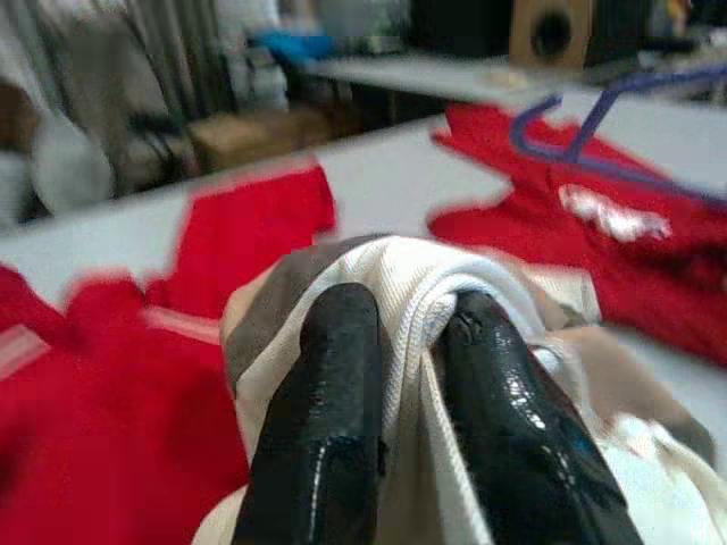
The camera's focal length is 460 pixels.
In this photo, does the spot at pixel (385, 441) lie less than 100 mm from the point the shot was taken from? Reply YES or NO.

YES.

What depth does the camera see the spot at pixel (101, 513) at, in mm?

160 mm.

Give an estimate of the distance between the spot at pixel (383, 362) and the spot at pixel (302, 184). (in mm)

425 mm.

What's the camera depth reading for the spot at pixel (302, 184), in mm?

483 mm.

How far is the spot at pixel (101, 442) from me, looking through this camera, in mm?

182 mm.

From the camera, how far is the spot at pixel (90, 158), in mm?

1018 mm.

